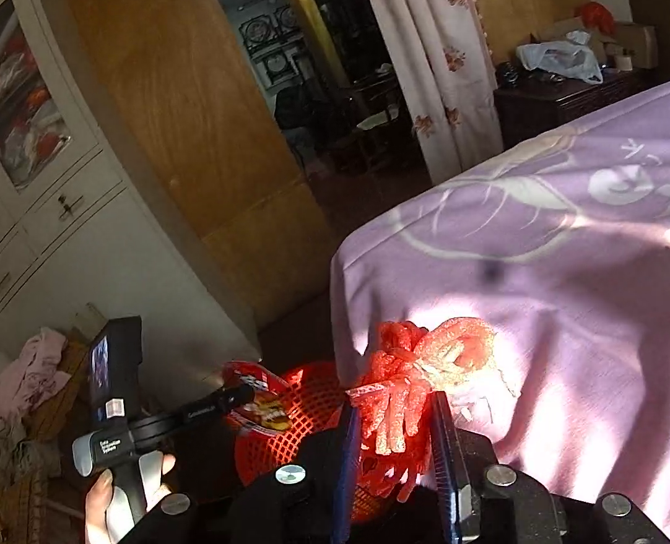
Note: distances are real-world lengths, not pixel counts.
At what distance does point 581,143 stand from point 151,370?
1467mm

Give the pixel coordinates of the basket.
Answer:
(296, 419)

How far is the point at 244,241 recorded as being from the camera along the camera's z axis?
64.44 inches

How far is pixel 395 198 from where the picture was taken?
2418 mm

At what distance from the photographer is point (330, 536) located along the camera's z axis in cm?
6.1

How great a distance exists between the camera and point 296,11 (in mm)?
3242

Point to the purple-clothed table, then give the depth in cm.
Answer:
(612,270), 18.9 cm

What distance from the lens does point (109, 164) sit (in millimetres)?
968

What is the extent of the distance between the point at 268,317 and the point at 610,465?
178.1 cm

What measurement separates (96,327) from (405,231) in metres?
1.26

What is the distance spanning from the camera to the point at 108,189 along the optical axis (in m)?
1.00

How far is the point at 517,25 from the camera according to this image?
5.091ft

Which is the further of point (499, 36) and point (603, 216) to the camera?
point (499, 36)

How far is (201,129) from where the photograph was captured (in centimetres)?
138.5

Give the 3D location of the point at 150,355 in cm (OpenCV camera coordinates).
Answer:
(-69.9, 29.0, 128.4)

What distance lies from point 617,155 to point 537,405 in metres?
0.28

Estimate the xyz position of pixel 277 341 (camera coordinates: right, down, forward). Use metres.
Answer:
(-0.247, 0.289, 1.589)

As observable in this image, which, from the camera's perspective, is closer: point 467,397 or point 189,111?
point 467,397

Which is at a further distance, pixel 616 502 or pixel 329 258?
pixel 329 258
